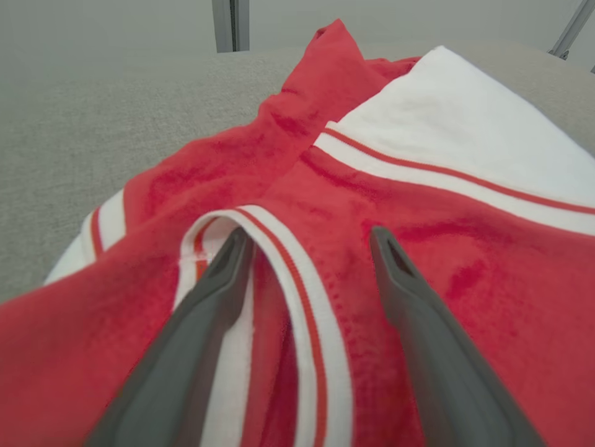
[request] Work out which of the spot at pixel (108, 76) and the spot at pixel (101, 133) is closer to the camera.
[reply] The spot at pixel (101, 133).
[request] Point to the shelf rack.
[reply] Not found.
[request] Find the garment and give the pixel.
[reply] (483, 185)
